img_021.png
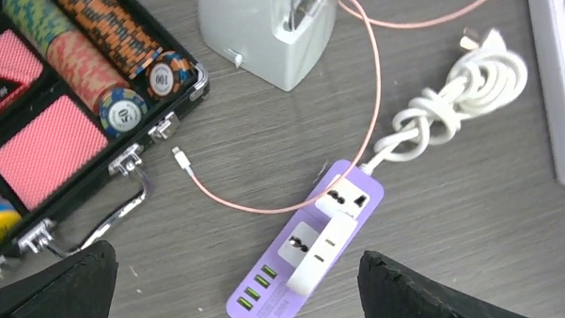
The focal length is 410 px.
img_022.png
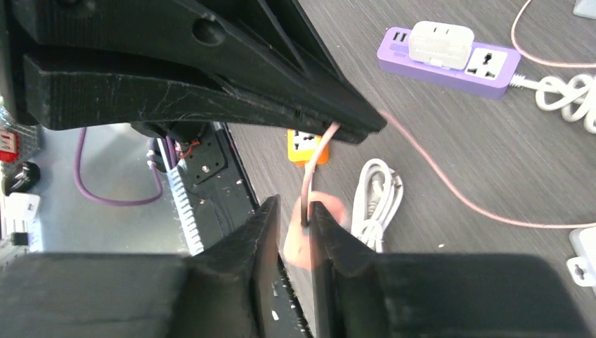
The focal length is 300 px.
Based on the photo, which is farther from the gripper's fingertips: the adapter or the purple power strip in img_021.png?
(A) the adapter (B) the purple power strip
B

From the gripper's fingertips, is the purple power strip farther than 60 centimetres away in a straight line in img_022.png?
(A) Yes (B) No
B

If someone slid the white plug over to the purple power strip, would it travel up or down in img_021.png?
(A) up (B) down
B

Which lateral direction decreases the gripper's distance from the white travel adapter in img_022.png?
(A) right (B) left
A

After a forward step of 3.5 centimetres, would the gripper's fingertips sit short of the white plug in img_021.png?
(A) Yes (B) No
A

